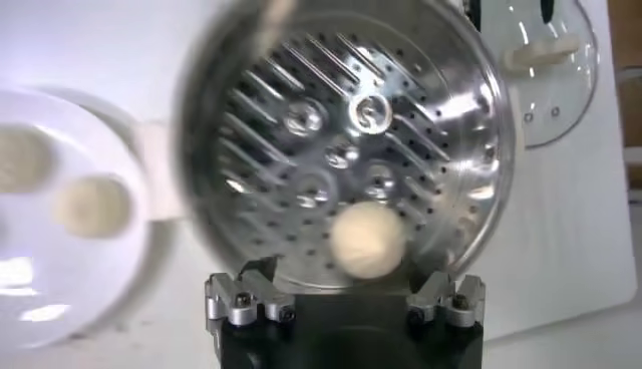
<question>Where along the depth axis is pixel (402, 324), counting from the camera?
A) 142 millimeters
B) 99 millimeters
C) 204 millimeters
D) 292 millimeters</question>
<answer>A) 142 millimeters</answer>
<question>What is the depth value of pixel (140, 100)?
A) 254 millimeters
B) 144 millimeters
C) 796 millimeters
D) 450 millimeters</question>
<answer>D) 450 millimeters</answer>
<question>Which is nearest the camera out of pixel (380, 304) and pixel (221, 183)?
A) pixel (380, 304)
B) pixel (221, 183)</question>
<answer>A) pixel (380, 304)</answer>
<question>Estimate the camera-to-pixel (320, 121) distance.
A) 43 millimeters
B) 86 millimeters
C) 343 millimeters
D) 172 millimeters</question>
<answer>C) 343 millimeters</answer>
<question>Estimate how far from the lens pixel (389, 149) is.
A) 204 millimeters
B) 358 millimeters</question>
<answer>B) 358 millimeters</answer>
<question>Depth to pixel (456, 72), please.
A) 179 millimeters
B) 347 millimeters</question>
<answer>B) 347 millimeters</answer>
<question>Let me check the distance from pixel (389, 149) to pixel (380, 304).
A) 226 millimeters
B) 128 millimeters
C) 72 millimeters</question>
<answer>A) 226 millimeters</answer>
